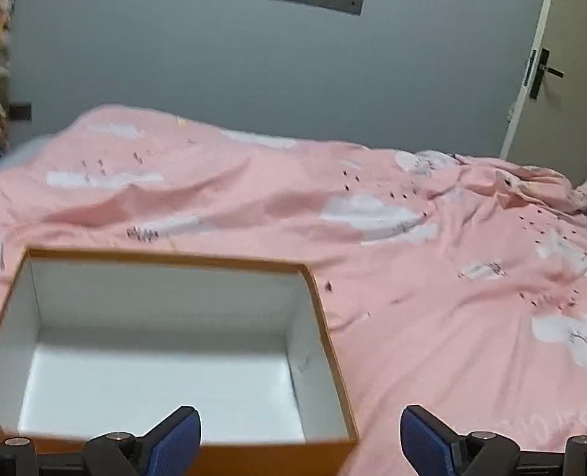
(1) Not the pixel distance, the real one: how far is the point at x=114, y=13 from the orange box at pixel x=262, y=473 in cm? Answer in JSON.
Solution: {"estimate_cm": 199.1}
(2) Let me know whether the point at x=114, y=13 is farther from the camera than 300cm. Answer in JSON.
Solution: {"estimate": false}
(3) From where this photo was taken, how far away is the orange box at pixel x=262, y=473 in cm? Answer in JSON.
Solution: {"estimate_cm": 30.8}
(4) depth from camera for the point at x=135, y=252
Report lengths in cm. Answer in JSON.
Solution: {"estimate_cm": 42.6}
